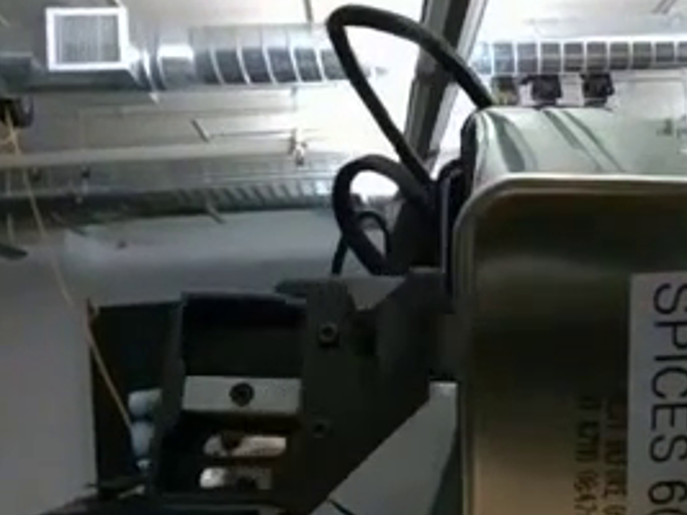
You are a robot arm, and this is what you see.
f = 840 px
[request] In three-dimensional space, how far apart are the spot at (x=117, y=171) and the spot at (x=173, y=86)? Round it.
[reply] 1.3 meters
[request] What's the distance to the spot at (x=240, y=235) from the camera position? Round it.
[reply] 5.6 meters
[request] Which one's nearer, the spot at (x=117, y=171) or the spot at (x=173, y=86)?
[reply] The spot at (x=173, y=86)
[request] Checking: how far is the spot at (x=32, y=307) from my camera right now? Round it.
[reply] 5.7 meters
